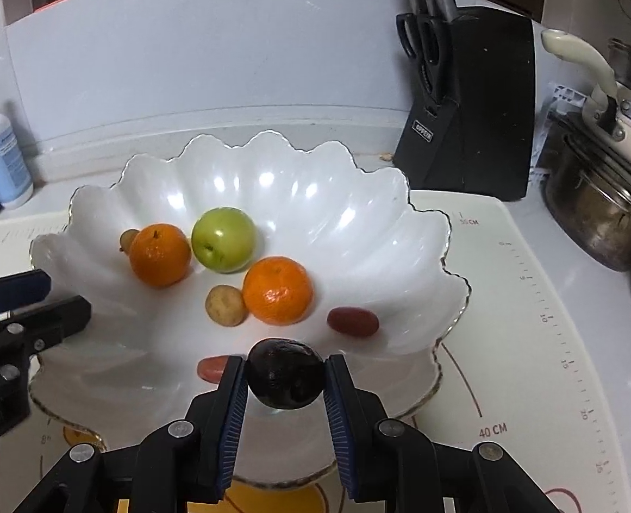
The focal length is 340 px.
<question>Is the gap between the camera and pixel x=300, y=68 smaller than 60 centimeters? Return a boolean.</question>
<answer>True</answer>
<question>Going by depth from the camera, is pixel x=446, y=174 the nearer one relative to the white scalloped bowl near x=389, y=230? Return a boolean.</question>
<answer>False</answer>
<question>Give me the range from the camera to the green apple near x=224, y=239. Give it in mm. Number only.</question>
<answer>223</answer>
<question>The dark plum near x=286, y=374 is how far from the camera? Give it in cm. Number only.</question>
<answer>10.8</answer>
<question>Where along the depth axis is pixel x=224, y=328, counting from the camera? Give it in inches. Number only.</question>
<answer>8.4</answer>
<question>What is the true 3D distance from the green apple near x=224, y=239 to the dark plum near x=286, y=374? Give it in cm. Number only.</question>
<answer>13.6</answer>
